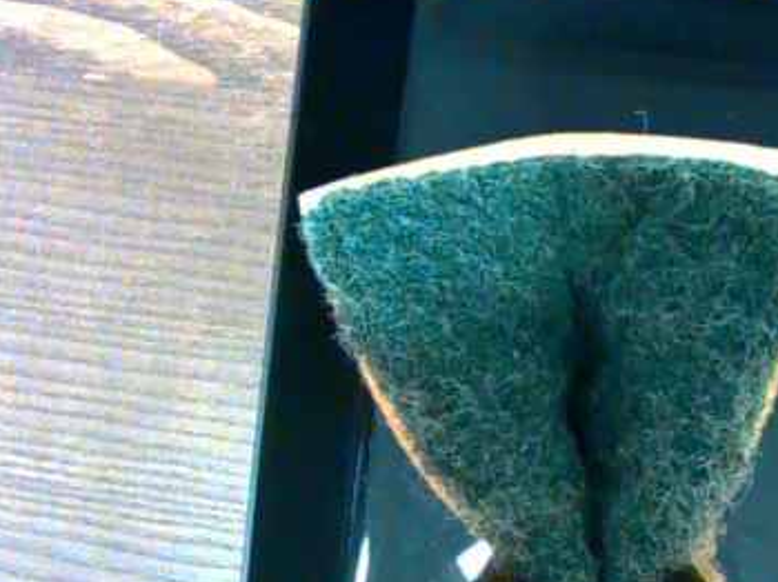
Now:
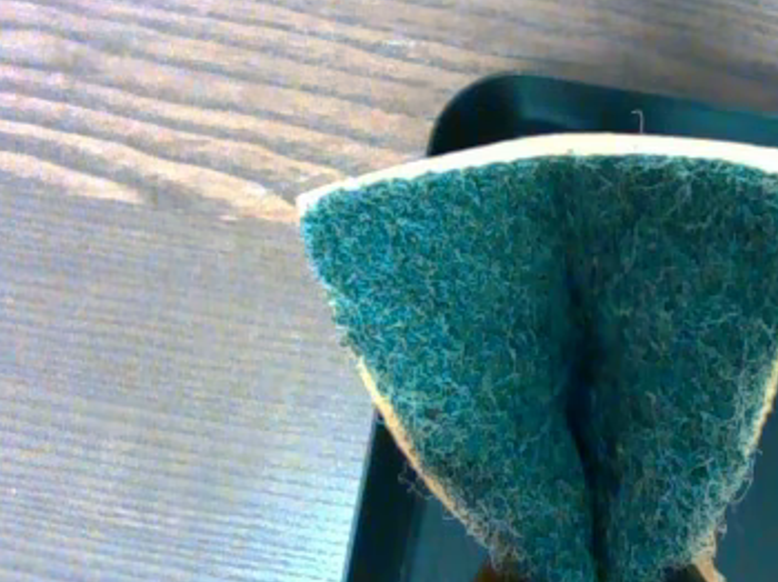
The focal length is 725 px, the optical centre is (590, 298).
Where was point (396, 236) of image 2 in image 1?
moved
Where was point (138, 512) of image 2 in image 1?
[33, 459]
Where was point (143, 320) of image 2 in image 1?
[5, 220]
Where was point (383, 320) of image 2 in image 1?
moved
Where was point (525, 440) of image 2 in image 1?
moved
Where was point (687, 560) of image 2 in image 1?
on the gripper
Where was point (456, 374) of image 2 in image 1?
moved
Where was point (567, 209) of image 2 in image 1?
moved
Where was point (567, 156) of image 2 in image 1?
moved
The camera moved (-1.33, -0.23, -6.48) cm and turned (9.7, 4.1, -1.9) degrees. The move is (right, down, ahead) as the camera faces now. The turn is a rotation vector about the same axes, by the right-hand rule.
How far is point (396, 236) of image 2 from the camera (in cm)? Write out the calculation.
Same point in image 1: it moved, so can't triangulate
Depth: about 7.4 cm
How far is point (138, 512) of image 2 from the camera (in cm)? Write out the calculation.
Same point in image 1: (33, 459)
Lens distortion: too large to triangulate
Depth: about 22.8 cm
